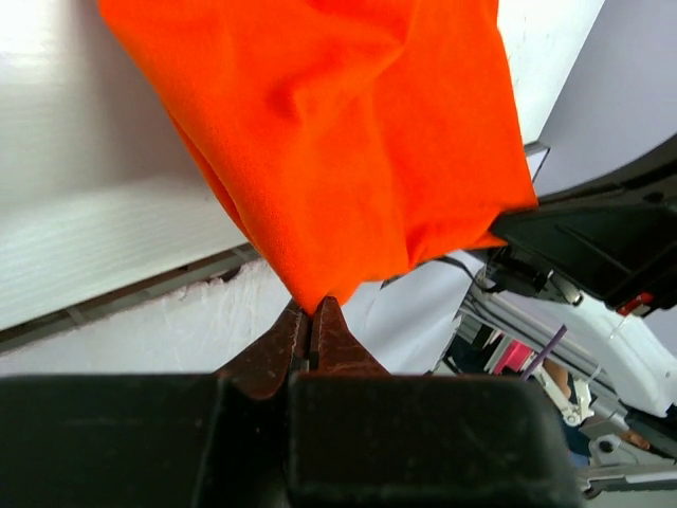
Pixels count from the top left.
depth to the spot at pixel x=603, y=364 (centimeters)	46.3
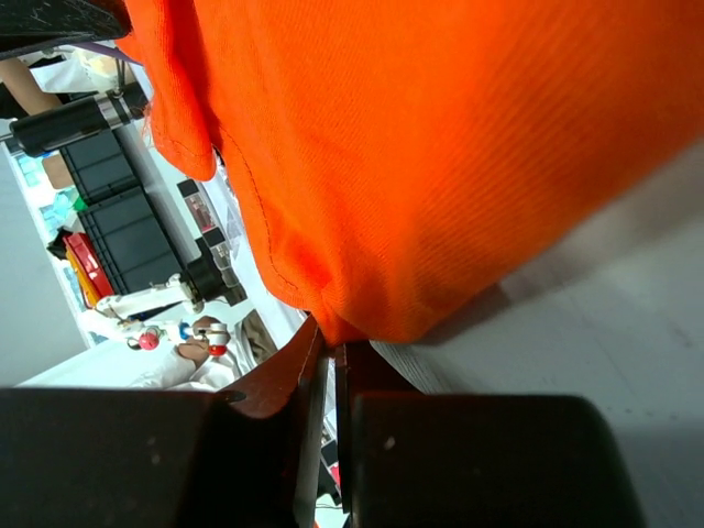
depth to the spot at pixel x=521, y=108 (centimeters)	3.8
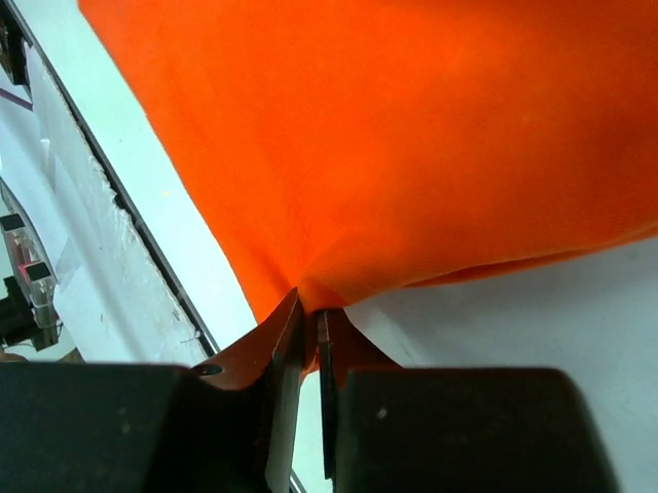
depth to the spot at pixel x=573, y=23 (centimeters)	7.3
